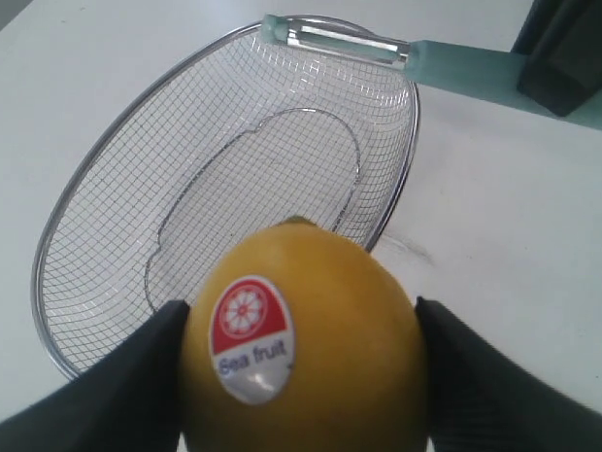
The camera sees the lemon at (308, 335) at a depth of 9.5 centimeters.
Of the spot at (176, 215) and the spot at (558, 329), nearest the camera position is the spot at (558, 329).
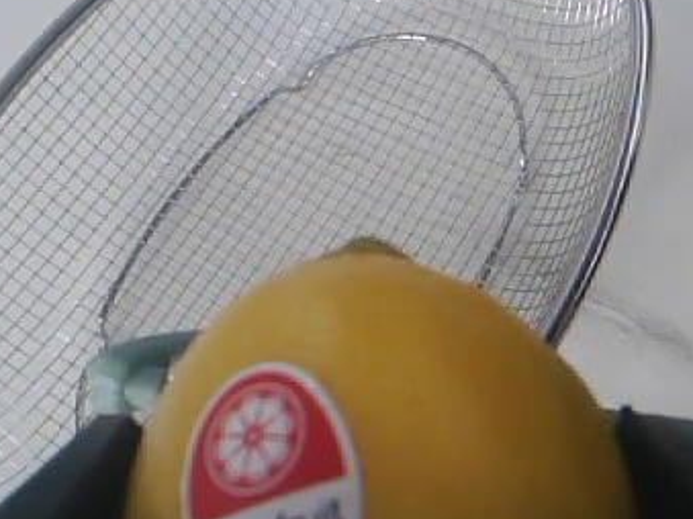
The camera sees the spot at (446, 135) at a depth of 37.9 centimeters.
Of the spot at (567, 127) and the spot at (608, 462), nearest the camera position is the spot at (608, 462).
